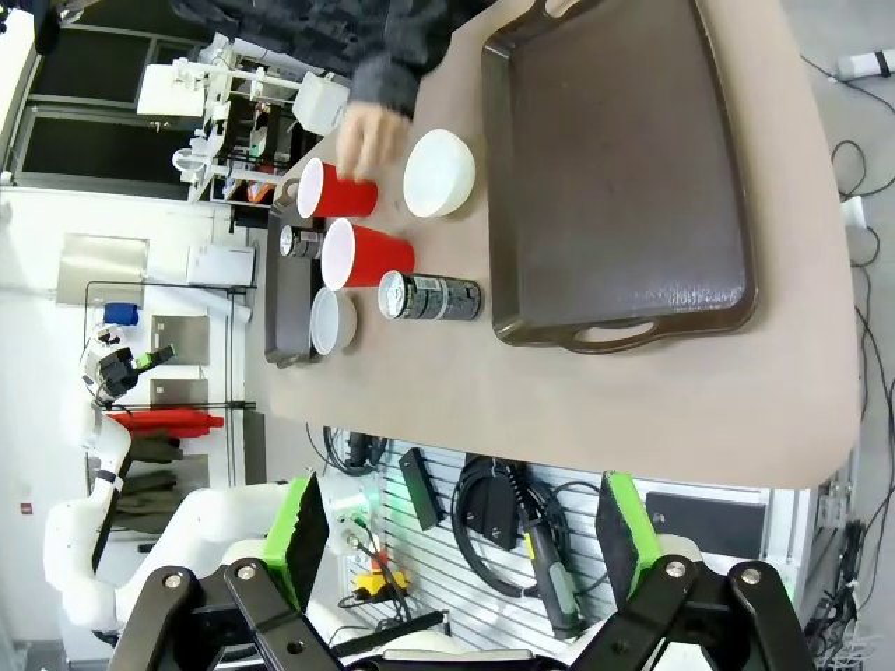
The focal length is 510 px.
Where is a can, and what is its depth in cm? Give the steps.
Location: (409, 294)
Edges: (428, 319), (430, 276)
Span in the image = √((430 − 428)² + (319 − 276)²) = 43 px
Actual span ≈ 4.8 cm
Depth = focal length × actual span / span in the image = 510 × 4.8 / 43 = 56.9 cm
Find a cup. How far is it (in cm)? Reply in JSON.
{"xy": [358, 255], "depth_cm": 64.0}
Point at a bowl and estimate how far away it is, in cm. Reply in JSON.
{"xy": [439, 174], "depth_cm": 59.6}
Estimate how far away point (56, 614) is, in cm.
278.7
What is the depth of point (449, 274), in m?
0.649
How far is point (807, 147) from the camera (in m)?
0.302
